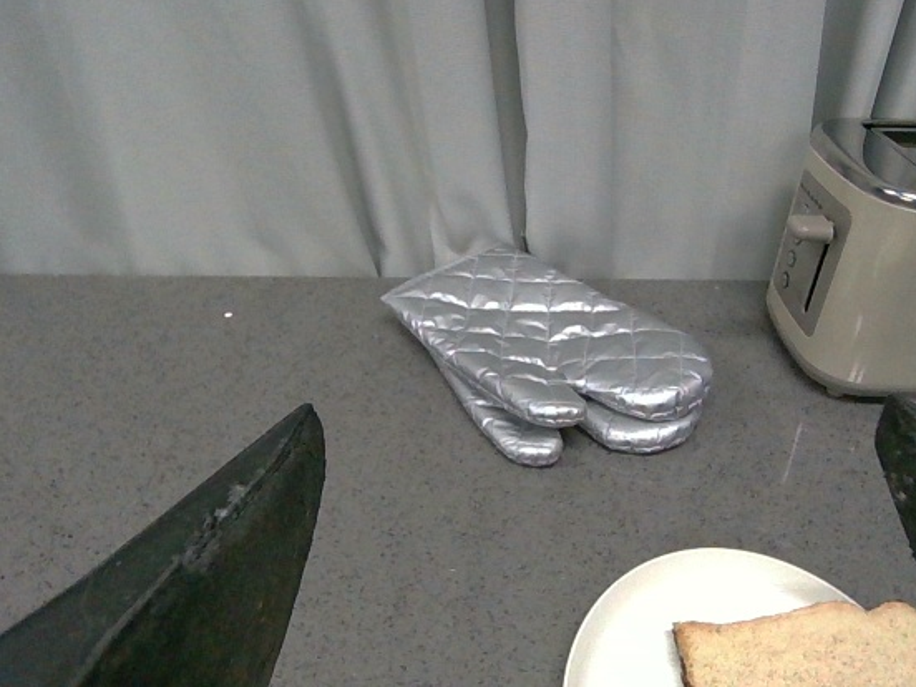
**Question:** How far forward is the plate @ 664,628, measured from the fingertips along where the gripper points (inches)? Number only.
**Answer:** 5.8

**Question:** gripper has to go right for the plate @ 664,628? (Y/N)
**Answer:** Y

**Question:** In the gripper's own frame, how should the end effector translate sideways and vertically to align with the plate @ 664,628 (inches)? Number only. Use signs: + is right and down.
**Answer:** 2.5, 10.8

